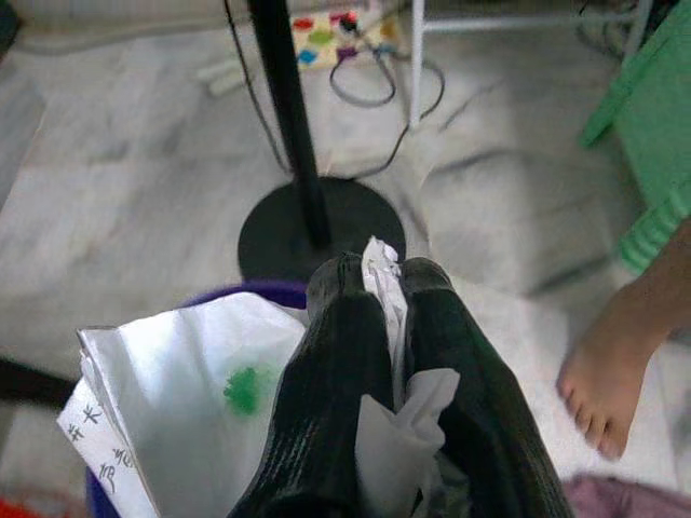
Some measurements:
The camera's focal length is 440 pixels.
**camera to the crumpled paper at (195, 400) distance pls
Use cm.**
8.5

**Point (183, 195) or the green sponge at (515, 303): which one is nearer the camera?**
Not in the image

